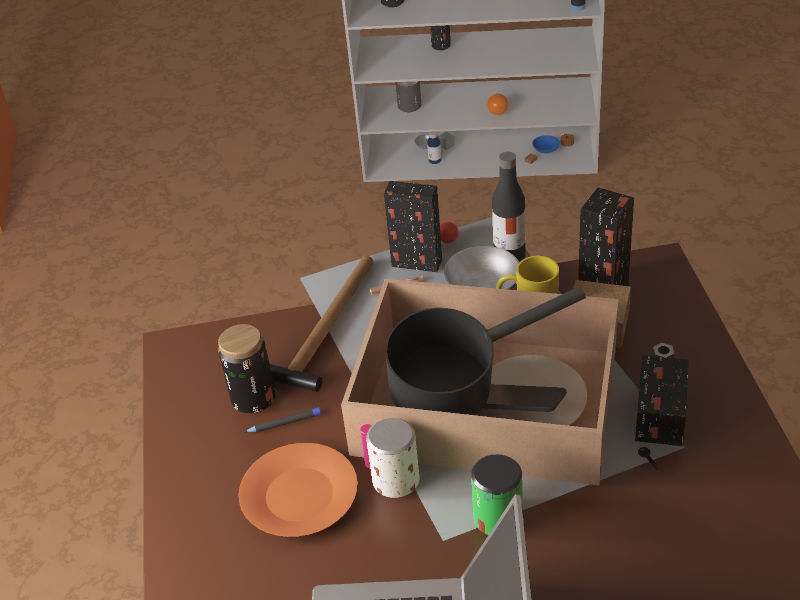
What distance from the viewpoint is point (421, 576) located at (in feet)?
5.655

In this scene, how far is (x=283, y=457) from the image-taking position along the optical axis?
1.898 m

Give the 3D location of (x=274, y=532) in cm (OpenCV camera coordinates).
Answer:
(-18.9, 35.1, 178.1)

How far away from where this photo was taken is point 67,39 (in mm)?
4966

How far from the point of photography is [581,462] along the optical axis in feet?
5.891

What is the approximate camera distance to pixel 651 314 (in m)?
2.099

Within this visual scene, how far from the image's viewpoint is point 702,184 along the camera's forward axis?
12.746ft

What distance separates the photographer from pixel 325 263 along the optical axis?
12.244 ft

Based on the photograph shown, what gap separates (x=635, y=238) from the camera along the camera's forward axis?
3705 mm

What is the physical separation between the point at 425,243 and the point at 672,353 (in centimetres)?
49.6

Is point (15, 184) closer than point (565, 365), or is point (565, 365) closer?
point (565, 365)

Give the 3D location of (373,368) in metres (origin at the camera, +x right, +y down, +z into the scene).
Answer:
(-0.045, 0.115, 1.983)

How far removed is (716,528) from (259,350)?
763 mm

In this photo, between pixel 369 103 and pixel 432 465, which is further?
pixel 369 103

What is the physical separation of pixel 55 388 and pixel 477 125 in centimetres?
157.4

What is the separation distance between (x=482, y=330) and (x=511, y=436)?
7.34 inches

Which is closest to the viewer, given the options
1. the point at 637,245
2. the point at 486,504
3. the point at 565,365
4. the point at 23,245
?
the point at 486,504
